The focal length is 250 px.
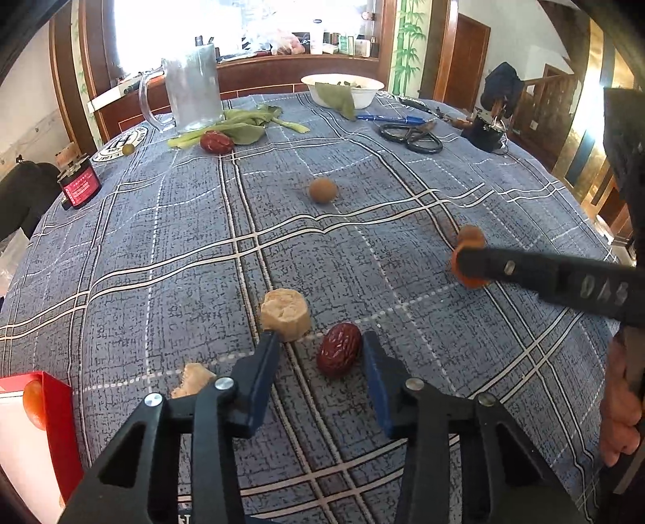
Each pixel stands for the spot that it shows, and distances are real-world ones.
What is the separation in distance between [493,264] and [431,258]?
5.7 centimetres

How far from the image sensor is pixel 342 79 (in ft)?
1.294

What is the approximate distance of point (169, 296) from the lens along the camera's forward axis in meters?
0.138

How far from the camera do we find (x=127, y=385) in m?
0.100

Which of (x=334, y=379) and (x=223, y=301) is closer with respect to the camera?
(x=334, y=379)

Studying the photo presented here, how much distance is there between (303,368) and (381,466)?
64 mm

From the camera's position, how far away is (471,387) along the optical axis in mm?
109

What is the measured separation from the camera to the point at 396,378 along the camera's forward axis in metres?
0.080

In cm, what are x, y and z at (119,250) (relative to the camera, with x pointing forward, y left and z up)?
(16.1, 17.1, 1.9)

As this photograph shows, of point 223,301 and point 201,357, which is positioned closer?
point 201,357

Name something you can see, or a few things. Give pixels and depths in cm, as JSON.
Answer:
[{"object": "blue plaid tablecloth", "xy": [161, 250], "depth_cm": 16.2}, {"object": "small brown round fruit", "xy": [323, 191], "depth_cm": 18.7}, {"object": "green leaves", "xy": [242, 129], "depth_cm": 26.4}, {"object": "wrinkled dark red jujube", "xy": [339, 355], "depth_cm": 11.0}]

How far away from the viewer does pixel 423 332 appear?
0.429 feet

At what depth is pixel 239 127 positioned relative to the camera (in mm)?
264

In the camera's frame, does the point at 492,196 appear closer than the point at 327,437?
No

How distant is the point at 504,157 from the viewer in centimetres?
31.0

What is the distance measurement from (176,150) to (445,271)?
351mm

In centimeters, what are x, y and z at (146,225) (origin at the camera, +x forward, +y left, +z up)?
(17.9, 15.4, 4.3)

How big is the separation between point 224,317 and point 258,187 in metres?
0.125
